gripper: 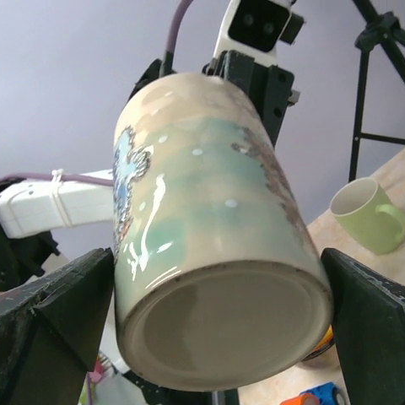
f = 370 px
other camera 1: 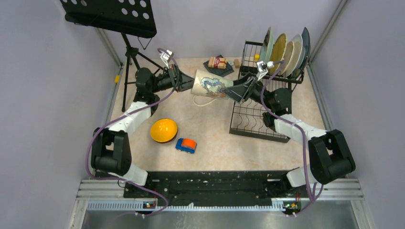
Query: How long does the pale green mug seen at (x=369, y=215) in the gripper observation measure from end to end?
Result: The physical length of the pale green mug seen at (x=369, y=215) in the gripper observation comes to roughly 12.2 centimetres.
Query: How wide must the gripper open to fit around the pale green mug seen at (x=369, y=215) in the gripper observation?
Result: The true width of the pale green mug seen at (x=369, y=215) in the gripper observation is 7.7 centimetres.
